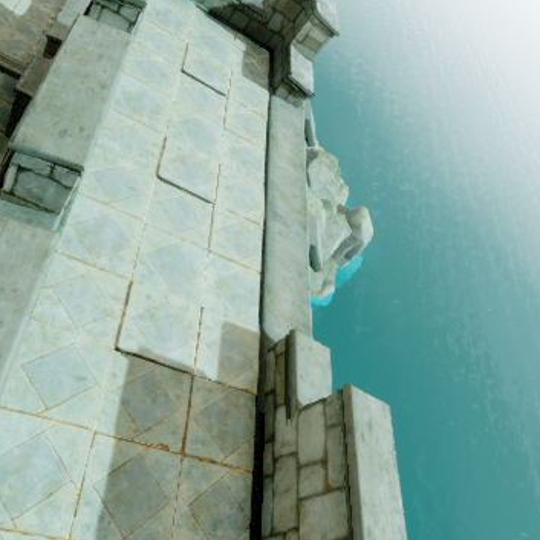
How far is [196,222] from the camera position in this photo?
6518 millimetres

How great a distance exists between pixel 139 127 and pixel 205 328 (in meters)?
3.10

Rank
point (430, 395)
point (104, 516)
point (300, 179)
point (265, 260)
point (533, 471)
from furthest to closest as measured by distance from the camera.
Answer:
point (533, 471) > point (430, 395) > point (300, 179) > point (265, 260) > point (104, 516)

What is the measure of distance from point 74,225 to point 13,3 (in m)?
12.1

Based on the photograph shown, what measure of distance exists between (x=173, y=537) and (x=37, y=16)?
14.9 meters

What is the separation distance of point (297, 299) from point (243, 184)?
6.50 feet

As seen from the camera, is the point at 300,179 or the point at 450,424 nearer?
the point at 300,179

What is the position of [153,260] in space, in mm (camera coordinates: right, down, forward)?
(-1415, -114, 5754)

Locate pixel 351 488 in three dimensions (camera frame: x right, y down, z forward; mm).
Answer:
(638, 1783, 4132)

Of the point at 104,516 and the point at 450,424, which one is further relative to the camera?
the point at 450,424

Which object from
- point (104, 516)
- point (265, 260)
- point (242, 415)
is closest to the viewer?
point (104, 516)

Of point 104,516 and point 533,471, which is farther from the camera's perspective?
point 533,471

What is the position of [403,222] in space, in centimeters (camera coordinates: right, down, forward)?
(1748, -645, 6800)

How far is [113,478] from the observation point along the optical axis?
14.1ft

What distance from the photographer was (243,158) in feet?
25.8

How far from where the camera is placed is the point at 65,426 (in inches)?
167

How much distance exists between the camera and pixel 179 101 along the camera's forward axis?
7613 mm

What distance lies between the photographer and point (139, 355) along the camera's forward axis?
16.5ft

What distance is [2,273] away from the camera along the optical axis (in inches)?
126

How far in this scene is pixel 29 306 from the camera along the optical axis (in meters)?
3.17

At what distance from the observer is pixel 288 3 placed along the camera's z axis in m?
9.49

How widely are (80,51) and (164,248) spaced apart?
2375 millimetres

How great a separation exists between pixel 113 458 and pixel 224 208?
3.73m
